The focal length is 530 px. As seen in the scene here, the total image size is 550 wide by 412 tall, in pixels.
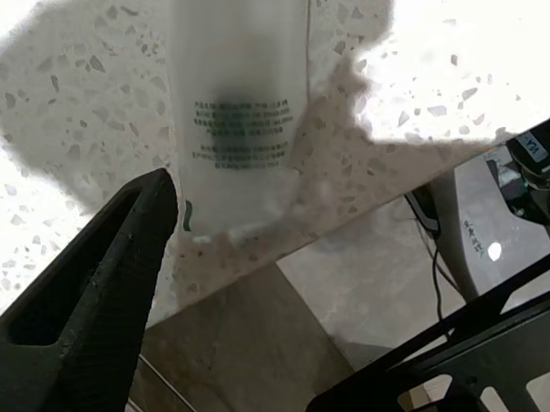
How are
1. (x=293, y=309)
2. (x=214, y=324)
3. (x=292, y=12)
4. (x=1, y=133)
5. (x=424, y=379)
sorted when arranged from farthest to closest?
(x=293, y=309), (x=214, y=324), (x=424, y=379), (x=1, y=133), (x=292, y=12)

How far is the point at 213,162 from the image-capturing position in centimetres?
13.6

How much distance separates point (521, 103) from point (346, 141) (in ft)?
0.167

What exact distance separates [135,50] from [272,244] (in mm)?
69

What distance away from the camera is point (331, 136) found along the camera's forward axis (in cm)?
15.3

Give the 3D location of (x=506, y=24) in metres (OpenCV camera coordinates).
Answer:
(0.062, -0.049, 0.137)

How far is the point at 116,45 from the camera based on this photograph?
0.471 feet

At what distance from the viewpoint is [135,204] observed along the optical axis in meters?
0.115

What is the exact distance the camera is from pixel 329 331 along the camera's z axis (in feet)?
4.365

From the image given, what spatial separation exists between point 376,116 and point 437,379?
19.8 cm

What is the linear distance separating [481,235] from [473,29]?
2.650 ft

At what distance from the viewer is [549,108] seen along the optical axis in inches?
5.78

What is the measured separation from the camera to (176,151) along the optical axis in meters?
0.146

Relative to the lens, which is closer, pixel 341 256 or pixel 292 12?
pixel 292 12

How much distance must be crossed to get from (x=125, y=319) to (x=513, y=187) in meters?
0.866

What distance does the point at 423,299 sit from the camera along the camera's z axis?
1.284 meters

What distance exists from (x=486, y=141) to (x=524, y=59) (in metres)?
0.025

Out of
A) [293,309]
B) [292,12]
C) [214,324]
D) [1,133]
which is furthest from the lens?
[293,309]

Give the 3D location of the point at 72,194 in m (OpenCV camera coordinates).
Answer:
(-0.060, -0.004, 0.164)

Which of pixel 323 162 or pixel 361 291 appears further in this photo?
pixel 361 291

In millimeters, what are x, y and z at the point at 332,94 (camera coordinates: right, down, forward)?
(16, -31, 147)

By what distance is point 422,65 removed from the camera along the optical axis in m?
0.143

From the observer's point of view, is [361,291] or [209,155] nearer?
[209,155]
